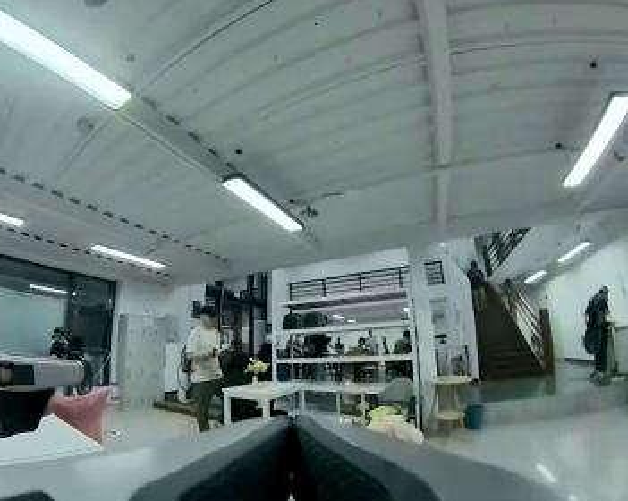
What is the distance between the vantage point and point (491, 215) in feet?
11.46

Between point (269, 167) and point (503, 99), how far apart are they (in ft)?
6.90

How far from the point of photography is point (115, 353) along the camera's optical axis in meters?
4.20

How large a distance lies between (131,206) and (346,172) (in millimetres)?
2544

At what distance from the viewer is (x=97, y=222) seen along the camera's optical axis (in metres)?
2.90

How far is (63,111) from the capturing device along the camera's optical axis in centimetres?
149.1

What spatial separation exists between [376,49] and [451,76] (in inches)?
23.01

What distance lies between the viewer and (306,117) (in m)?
2.04

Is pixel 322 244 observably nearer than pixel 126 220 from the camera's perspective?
No

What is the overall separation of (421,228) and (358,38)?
2868 millimetres

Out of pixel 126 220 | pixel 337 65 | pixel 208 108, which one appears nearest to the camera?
pixel 337 65

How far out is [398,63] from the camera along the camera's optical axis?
1.61m

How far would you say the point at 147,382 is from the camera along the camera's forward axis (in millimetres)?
4233

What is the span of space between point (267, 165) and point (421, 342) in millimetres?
2794

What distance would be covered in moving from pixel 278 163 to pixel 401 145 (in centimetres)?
115.0

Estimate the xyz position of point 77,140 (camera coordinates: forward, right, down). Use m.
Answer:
(1.789, -1.996, -1.021)

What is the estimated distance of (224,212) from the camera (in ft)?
10.81

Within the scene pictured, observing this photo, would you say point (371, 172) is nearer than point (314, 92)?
No

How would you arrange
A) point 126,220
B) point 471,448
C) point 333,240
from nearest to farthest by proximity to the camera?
point 471,448 → point 126,220 → point 333,240

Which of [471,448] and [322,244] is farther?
[322,244]

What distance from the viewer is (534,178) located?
8.947 feet

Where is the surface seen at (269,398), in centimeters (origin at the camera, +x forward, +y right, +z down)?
(221.7, -39.9, 135.0)

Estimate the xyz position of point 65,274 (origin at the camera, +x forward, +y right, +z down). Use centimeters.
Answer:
(384.6, -461.3, 32.2)
